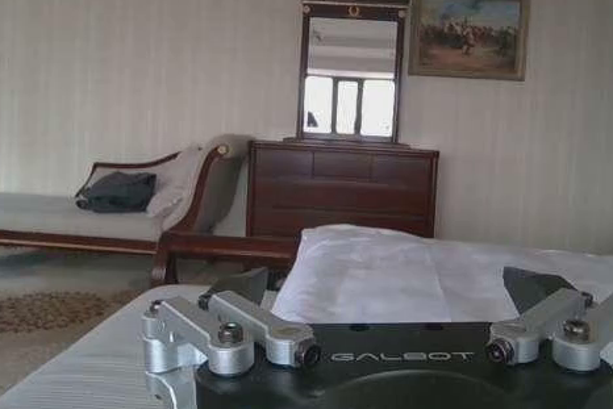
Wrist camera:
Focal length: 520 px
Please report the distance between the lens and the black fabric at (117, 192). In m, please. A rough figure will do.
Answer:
3.1 m
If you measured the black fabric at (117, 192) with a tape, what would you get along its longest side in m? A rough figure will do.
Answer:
0.5 m
